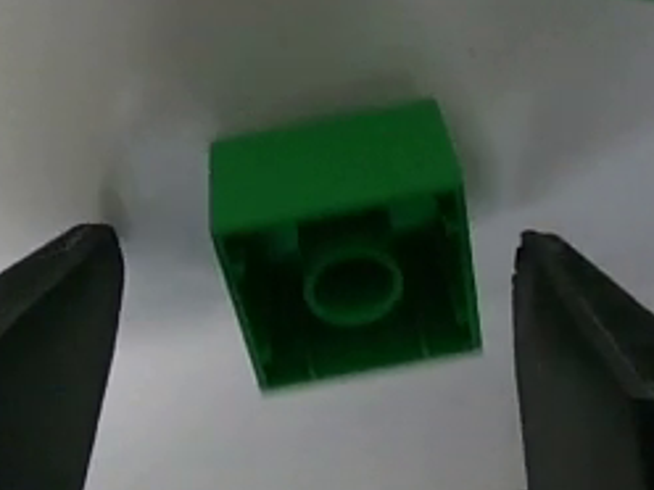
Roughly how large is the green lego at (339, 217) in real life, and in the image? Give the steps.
Actual size ≈ 3.5 cm
Edge pixels: (321, 121), (368, 369)
Apparent size = √((368 - 321)² + (369 - 121)²) = 252 px
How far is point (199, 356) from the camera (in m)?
0.17
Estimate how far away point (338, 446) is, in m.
0.19
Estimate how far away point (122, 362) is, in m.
0.17
